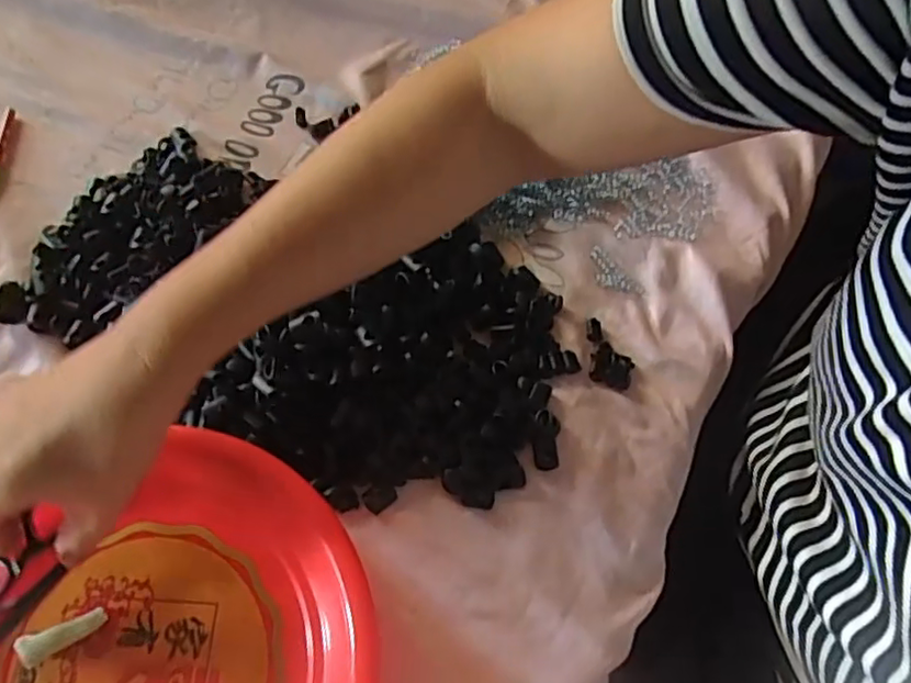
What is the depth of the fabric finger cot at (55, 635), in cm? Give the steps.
Endpoints: (14, 654), (108, 618)
Real span ~ 5.6 cm
Apparent span = sqrt((108 - 14)**2 + (654 - 618)**2) = 101 px
Focal length ~ 670 px
Depth = focal length * real span / apparent span = 670 * 5.6 / 101 = 37.1 cm
